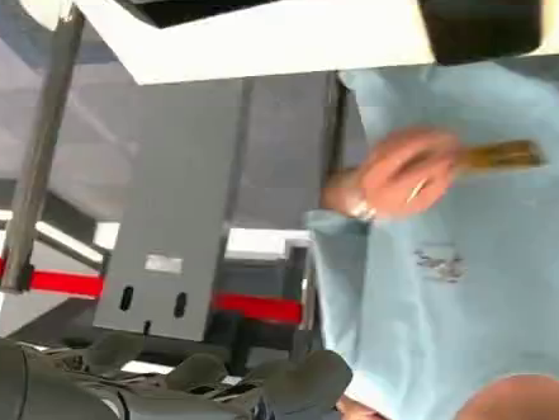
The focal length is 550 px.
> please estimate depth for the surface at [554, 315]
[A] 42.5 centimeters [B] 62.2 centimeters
B
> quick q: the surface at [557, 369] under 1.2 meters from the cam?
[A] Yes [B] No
A
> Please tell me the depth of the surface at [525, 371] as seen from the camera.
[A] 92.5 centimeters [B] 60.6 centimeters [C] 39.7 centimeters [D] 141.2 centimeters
B
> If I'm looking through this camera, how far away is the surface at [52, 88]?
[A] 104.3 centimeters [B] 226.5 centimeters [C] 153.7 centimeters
C
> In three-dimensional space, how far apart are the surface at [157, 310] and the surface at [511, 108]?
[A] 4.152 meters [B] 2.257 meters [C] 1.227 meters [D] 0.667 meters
D
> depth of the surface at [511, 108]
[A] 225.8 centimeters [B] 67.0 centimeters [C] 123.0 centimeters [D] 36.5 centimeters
B
